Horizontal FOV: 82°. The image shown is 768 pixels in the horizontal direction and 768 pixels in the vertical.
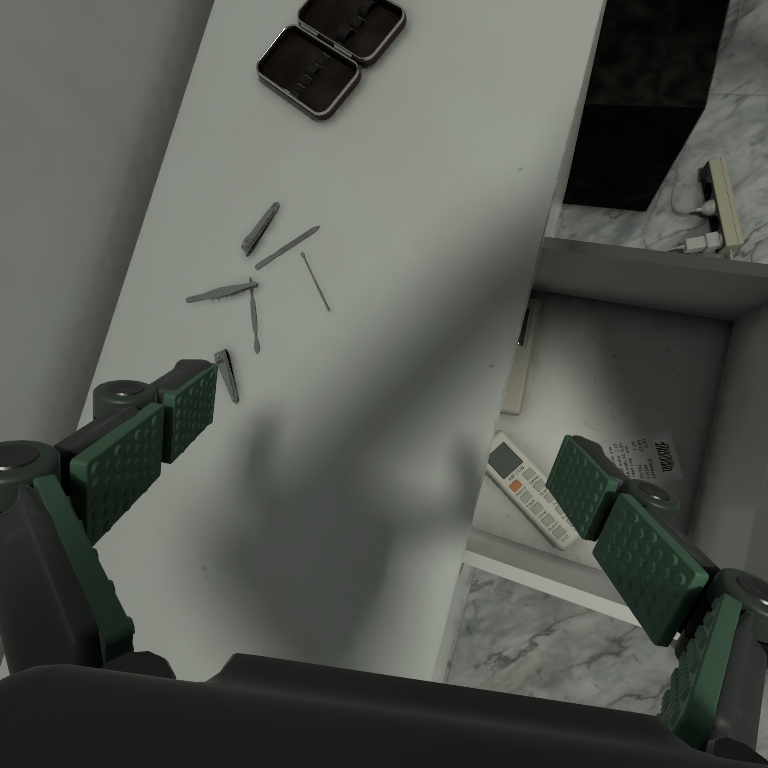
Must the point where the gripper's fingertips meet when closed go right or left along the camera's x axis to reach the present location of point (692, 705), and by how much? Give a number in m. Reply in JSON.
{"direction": "right", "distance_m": 0.046}

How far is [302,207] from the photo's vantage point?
0.406 meters

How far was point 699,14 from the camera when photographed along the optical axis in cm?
77.1

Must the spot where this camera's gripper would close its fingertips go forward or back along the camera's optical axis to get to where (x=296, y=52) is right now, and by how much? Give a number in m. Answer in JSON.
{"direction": "forward", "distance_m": 0.262}

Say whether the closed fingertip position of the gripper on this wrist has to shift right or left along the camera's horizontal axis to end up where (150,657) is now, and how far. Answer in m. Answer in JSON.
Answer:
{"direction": "left", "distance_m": 0.028}

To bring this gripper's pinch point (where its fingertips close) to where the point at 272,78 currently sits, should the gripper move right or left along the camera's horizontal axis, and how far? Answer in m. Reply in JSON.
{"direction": "left", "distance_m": 0.114}

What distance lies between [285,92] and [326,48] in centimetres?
5.7

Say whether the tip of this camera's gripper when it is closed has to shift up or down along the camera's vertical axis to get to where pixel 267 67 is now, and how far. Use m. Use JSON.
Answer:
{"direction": "up", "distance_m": 0.336}

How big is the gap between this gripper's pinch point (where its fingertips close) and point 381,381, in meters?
0.191

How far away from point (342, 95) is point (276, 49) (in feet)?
0.340

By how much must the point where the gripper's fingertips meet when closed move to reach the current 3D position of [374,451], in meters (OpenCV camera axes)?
(-0.010, 0.037, 0.183)

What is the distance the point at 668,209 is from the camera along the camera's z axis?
1065 millimetres

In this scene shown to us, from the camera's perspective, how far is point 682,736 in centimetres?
6.8

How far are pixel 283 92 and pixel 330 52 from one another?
58mm

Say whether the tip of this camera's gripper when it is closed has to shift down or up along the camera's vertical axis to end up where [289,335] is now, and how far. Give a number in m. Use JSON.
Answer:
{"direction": "up", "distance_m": 0.061}

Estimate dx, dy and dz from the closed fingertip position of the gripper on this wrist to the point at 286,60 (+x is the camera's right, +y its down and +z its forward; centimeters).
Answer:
(-9.9, -33.9, 26.4)

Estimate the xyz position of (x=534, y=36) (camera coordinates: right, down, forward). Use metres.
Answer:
(0.127, -0.292, 0.367)

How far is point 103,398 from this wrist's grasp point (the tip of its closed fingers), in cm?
9.5

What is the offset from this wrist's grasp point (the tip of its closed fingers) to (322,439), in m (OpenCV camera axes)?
(-0.054, 0.029, 0.197)

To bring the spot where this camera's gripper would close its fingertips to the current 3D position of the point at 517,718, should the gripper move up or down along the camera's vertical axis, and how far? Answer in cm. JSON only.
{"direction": "down", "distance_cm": 1.9}
